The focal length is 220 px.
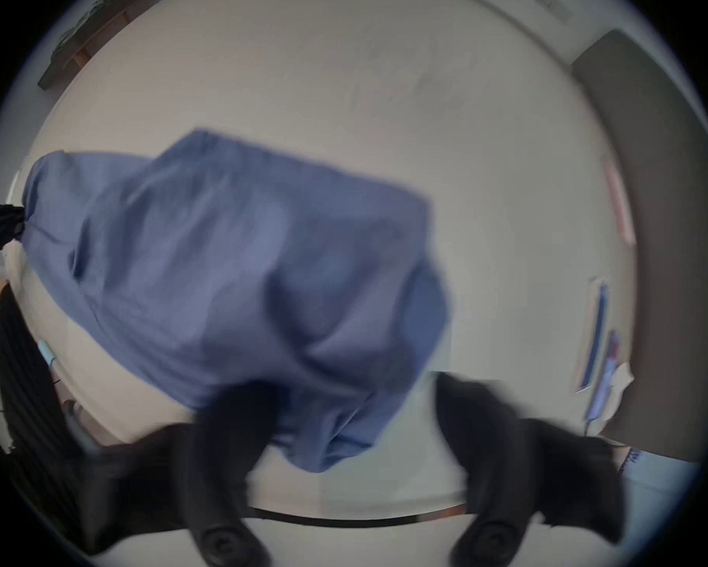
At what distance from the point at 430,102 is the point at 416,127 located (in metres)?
0.037

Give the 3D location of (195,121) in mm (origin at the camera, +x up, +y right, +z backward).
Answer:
(119, -117, -105)

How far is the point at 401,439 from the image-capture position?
0.420 feet

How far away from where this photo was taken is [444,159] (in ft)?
0.435

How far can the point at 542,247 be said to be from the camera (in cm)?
15.0

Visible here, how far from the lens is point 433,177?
0.131 meters

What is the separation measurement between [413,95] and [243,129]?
0.432 feet

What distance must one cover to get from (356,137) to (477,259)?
116mm

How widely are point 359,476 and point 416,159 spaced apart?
233mm

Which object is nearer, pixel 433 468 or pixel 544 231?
pixel 433 468

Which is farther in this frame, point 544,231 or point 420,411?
point 544,231

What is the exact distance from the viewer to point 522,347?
5.71 inches

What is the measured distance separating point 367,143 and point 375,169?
0.76 inches

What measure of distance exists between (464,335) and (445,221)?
77mm

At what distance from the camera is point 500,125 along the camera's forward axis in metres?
0.145

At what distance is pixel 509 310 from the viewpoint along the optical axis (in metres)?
0.142

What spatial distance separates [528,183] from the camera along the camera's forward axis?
5.84 inches

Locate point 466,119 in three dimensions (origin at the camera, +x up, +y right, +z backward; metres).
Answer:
(0.140, 0.096, -0.137)

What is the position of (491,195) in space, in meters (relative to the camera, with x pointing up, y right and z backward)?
(0.067, 0.106, -0.139)

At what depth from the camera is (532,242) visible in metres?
0.147

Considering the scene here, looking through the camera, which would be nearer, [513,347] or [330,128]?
[330,128]
